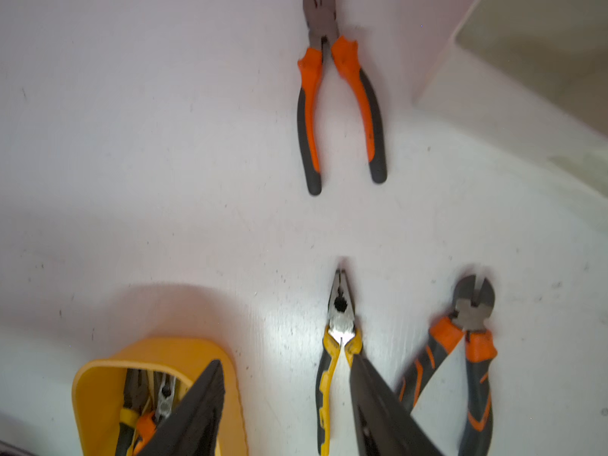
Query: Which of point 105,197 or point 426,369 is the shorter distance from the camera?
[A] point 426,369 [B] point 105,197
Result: A
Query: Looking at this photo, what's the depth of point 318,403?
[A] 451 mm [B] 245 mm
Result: B
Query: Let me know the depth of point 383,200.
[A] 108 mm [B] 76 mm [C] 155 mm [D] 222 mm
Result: D
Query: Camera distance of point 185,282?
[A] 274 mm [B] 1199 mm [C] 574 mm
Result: A
